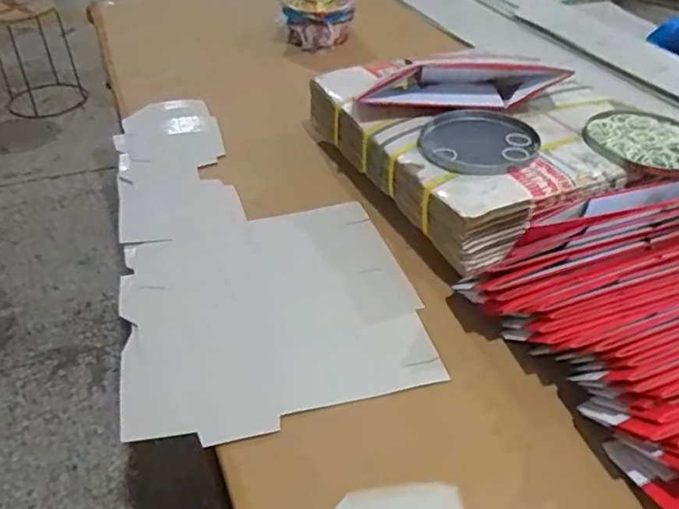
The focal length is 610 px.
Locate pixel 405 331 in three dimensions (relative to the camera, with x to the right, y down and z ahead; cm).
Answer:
(8.4, 9.8, 77.8)

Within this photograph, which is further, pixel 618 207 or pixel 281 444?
pixel 618 207

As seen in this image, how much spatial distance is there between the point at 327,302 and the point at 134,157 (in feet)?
1.792

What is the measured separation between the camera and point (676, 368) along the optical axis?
2.015ft

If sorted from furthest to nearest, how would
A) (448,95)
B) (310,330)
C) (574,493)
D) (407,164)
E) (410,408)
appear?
(448,95)
(407,164)
(310,330)
(410,408)
(574,493)

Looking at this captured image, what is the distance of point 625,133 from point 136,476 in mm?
1250

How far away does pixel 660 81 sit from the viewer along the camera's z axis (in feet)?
4.619

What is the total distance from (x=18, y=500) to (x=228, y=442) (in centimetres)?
101.0

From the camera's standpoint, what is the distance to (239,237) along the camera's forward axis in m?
0.936

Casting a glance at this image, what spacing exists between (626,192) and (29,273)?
189.3cm

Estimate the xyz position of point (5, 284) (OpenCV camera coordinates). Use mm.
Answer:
(-1104, 99, 2000)

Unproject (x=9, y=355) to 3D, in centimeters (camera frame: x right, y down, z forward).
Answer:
(-94.0, 28.9, 172.3)

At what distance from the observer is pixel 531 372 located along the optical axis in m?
0.736

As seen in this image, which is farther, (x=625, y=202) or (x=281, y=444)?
(x=625, y=202)

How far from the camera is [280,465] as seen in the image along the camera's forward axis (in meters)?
0.639

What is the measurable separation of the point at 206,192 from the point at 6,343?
3.618 ft

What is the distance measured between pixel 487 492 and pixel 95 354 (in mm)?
1396

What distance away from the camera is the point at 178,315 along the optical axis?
803 mm

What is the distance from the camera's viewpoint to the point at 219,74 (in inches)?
68.87

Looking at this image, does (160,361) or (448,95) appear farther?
(448,95)

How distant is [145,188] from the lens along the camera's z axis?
1046mm

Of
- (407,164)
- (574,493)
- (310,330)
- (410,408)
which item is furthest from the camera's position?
(407,164)

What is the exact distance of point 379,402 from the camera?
0.695m
